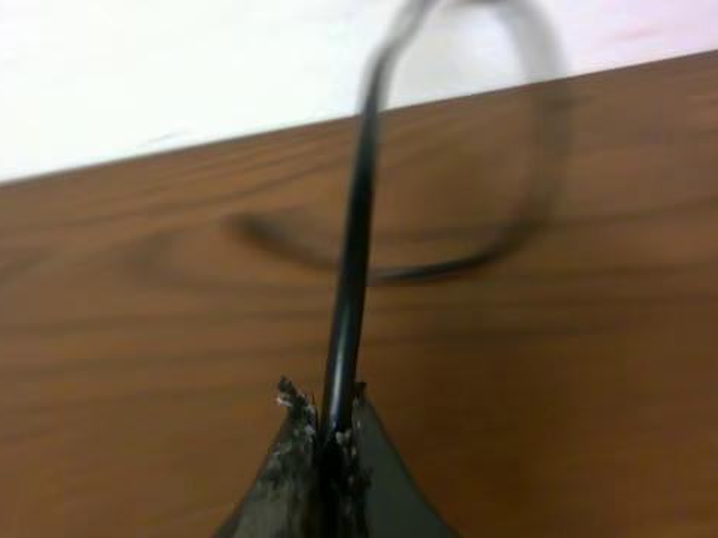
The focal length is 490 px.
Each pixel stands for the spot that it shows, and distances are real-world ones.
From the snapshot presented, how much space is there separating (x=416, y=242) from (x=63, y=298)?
6.94 inches

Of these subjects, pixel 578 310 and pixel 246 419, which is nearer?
pixel 246 419

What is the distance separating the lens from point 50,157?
26.7 cm

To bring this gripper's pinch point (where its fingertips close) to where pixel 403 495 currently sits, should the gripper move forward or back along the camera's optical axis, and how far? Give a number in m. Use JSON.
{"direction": "back", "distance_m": 0.034}

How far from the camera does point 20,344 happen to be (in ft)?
0.71

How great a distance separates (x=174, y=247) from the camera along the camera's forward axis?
9.63 inches

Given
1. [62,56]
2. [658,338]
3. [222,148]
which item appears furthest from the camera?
[222,148]

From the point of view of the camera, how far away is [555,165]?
26.0cm

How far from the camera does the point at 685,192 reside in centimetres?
24.5

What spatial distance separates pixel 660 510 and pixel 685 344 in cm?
6.6

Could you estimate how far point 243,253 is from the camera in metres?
0.24

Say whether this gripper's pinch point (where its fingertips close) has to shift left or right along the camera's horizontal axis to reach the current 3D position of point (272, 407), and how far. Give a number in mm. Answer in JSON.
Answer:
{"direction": "left", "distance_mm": 28}

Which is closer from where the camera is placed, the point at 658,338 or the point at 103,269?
the point at 658,338

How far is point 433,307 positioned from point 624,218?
0.10 meters

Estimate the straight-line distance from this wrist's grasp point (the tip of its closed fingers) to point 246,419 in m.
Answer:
0.11

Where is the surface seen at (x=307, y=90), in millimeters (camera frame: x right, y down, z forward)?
(-30, -102, 275)

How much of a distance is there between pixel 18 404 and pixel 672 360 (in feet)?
0.89

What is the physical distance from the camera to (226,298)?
22.5 centimetres

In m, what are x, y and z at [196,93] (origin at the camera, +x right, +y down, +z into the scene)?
(-0.090, -0.097, 0.260)

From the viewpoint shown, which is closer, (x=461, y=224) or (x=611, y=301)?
(x=611, y=301)

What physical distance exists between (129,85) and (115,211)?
0.07 metres

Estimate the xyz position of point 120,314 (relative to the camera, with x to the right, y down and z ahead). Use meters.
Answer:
(-0.114, 0.022, 0.223)

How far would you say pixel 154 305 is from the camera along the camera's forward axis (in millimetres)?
225

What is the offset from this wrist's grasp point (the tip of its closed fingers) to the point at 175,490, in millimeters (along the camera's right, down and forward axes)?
(-61, 49, 82)

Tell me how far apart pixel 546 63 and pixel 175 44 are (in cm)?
21.2

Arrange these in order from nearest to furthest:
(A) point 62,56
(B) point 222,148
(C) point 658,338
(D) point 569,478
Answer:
(D) point 569,478 < (C) point 658,338 < (A) point 62,56 < (B) point 222,148

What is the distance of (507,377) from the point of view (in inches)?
7.71
